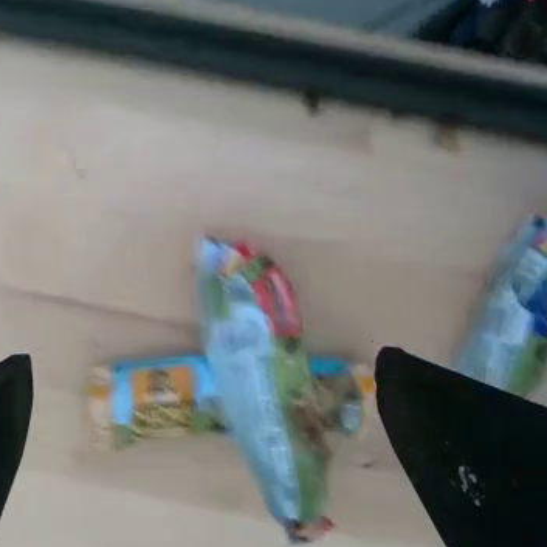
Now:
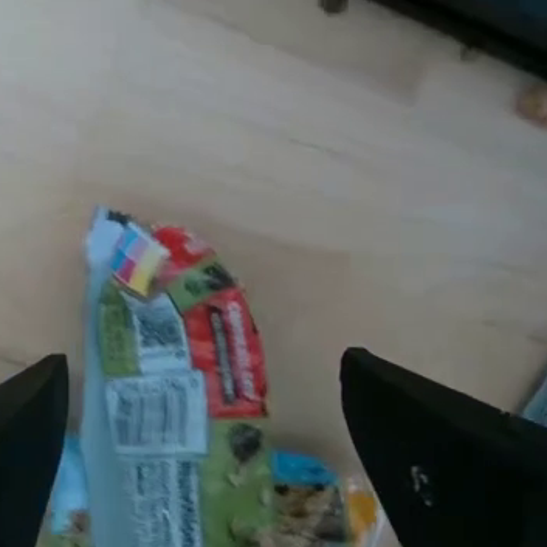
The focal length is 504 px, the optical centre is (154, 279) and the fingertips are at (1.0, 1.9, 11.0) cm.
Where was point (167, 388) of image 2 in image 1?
[248, 324]
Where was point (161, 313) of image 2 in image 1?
[239, 284]
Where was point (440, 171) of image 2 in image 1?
[392, 186]
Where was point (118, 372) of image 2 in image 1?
[221, 317]
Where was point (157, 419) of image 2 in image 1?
[244, 339]
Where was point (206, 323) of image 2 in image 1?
[264, 287]
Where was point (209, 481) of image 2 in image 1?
[276, 366]
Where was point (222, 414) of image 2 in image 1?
[279, 334]
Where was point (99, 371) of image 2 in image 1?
[210, 319]
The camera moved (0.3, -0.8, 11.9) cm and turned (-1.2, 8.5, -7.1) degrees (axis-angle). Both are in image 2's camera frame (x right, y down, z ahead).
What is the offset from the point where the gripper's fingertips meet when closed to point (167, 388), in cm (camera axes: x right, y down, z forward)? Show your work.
Match in image 1: (248, 324)
Lens distortion: small
Without the rotation = (248, 324) rotated by (1.2, -8.5, 7.1) degrees = (167, 319)
Shift in y = 319 - 388 = -69 px
Pixels from centre = 319 - 279 = 40 px
Depth = (focal length * move down - pixels from centre * move ahead) / shift = (504 * (-0.8) - 40 * 11.9) / (-69) = (-403.2 - 476) / (-69) = -879.2 / (-69) = 12.7 cm
Right of the camera = (x - centre x) * depth / focal length = (167 - 154) * 12.7 / 504 = 0.3 cm
Down from the camera = (y - centre y) * depth / focal length = (388 - 279) * 12.7 / 504 = 2.7 cm
From the fingertips = (right, down, depth) - fingertips = (0.3, 2.7, 12.7) - (1.0, 1.9, 11.0) = (-0.7, 0.8, 1.7) cm
Is that point where the fingertips would close? maybe
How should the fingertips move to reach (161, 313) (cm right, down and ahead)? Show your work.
Match in image 1: (239, 284)
Lens distortion: small
Without the rotation = (239, 284) rotated by (1.2, -8.5, 7.1) degrees = (163, 279)
Shift in y = 279 - 313 = -34 px
Pixels from centre = 279 - 279 = 0 px
Depth = (focal length * move down - pixels from centre * move ahead) / shift = (504 * (-0.8) - 0 * 11.9) / (-34) = (-403.2 - 0) / (-34) = -403.2 / (-34) = 11.9 cm
Right of the camera = (x - centre x) * depth / focal length = (161 - 154) * 11.9 / 504 = 0.2 cm
Down from the camera = (y - centre y) * depth / focal length = (313 - 279) * 11.9 / 504 = 0.8 cm
From the fingertips = (right, down, depth) - fingertips = (0.2, 0.8, 11.9) - (1.0, 1.9, 11.0) = (-0.8, -1.1, 0.9) cm
Is that point where the fingertips would close? maybe
